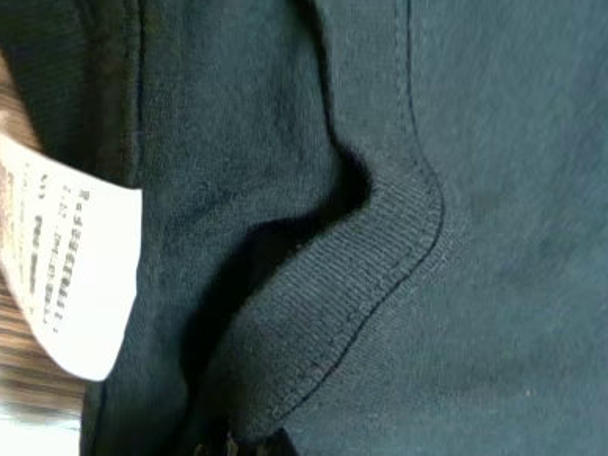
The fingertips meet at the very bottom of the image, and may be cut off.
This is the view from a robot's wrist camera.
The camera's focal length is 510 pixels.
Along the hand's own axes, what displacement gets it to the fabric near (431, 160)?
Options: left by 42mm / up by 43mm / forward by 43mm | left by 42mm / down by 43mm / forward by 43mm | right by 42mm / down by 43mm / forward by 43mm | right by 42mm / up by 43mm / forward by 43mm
right by 42mm / up by 43mm / forward by 43mm
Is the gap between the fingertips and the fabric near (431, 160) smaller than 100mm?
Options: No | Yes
Yes
